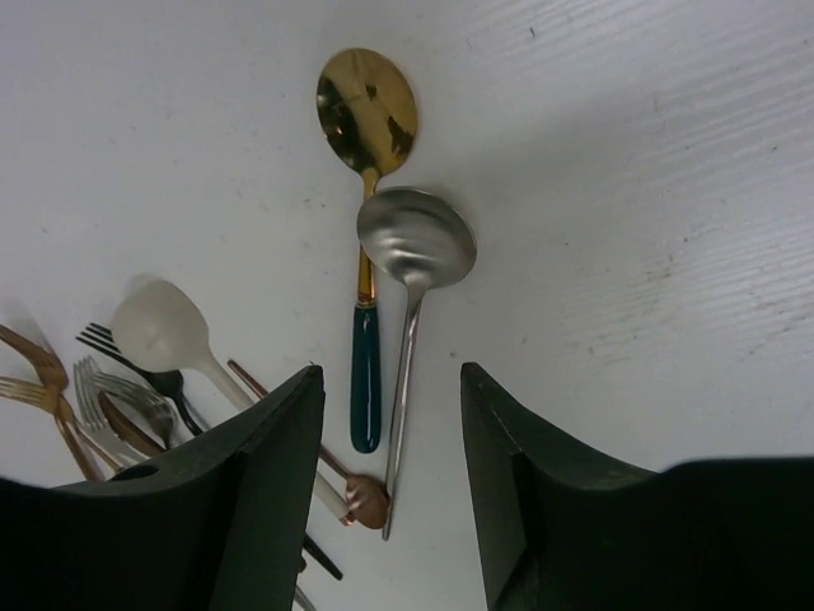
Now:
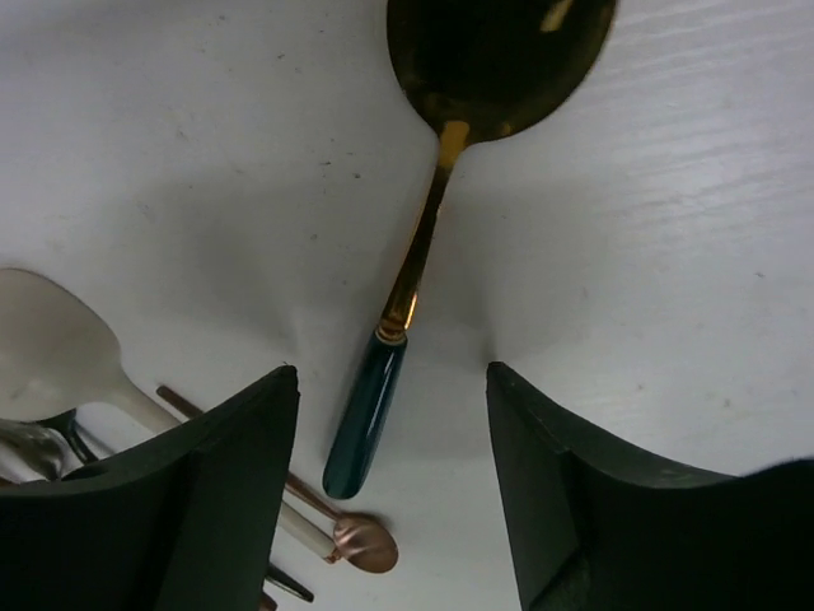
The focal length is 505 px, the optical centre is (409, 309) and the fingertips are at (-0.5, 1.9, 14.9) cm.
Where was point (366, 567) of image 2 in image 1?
[366, 521]
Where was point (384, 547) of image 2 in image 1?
[373, 498]
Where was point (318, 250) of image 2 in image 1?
[309, 253]
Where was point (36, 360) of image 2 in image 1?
[161, 330]
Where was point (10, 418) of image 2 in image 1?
[143, 369]
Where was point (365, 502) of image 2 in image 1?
[369, 461]
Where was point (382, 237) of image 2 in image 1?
[344, 240]
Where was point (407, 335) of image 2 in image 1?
[375, 305]
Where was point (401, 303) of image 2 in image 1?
[365, 282]
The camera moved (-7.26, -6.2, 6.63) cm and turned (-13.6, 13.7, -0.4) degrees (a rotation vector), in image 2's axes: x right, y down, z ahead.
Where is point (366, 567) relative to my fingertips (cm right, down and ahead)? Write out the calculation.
In image 1: (366, 521)
Lens distortion: small
Without the rotation = (366, 521) rotated by (13.6, -13.7, 0.4) degrees = (245, 396)
Parallax in y = 396 - 567 = -171 px
Pixels from centre = 396 - 309 = 87 px
Depth = (focal length * move down - pixels from centre * move ahead) / parallax = (505 * (-6.2) - 87 * 6.63) / (-171) = (-3131 - 576.81) / (-171) = -3707.81 / (-171) = 21.7 cm
Right of the camera = (x - centre x) * depth / focal length = (366 - 409) * 21.7 / 505 = -1.8 cm
Down from the camera = (y - centre y) * depth / focal length = (567 - 309) * 21.7 / 505 = 11.1 cm
From the fingertips = (right, down, depth) - fingertips = (-1.8, 11.1, 21.7) - (-0.5, 1.9, 14.9) = (-1.3, 9.2, 6.8) cm
Is that point where the fingertips would close? no
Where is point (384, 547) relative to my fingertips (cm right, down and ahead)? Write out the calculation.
In image 1: (373, 498)
Lens distortion: small
Without the rotation = (373, 498) rotated by (13.6, -13.7, 0.4) degrees = (252, 375)
Parallax in y = 375 - 547 = -172 px
Pixels from centre = 375 - 309 = 66 px
Depth = (focal length * move down - pixels from centre * move ahead) / parallax = (505 * (-6.2) - 66 * 6.63) / (-172) = (-3131 - 437.58) / (-172) = -3568.58 / (-172) = 20.7 cm
Right of the camera = (x - centre x) * depth / focal length = (384 - 409) * 20.7 / 505 = -1.0 cm
Down from the camera = (y - centre y) * depth / focal length = (547 - 309) * 20.7 / 505 = 9.8 cm
From the fingertips = (right, down, depth) - fingertips = (-1.0, 9.8, 20.7) - (-0.5, 1.9, 14.9) = (-0.5, 7.9, 5.8) cm
Is that point where the fingertips would close? no
